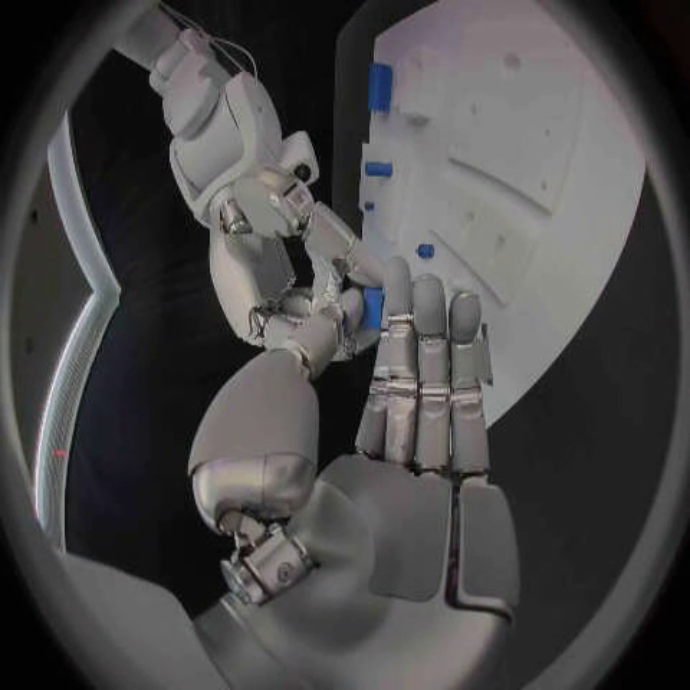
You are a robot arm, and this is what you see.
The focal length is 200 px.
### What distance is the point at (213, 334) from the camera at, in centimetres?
The point at (213, 334) sits about 87.5 centimetres away.

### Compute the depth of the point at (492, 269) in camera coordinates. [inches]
The depth is 5.2 inches.

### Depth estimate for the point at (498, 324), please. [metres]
Depth: 0.143 metres.

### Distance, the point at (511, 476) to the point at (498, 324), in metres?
Just about 0.128 metres.

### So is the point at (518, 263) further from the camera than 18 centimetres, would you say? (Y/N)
N

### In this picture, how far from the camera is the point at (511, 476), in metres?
About 0.144 metres from the camera.

